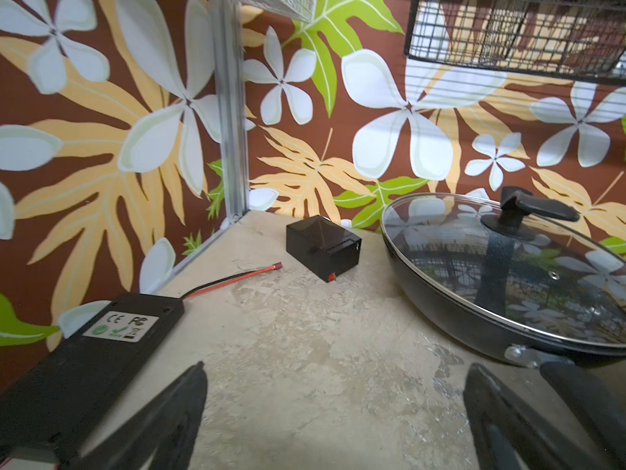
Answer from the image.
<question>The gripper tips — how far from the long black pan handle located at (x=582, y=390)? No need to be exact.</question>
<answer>The fingertips are 18 cm from the long black pan handle located at (x=582, y=390).</answer>
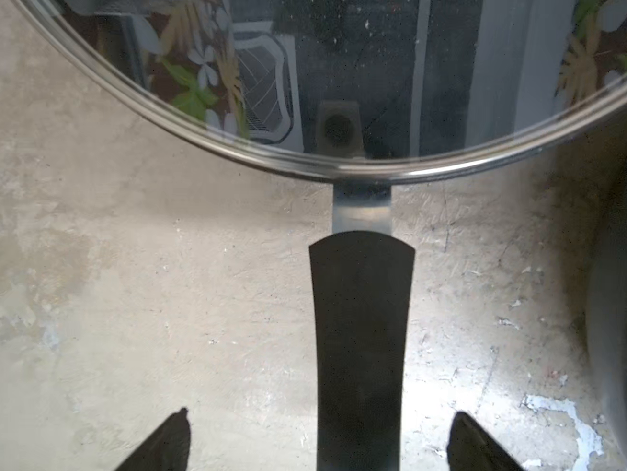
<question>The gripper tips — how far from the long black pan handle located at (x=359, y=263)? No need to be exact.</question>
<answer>The fingertips are 5 cm from the long black pan handle located at (x=359, y=263).</answer>
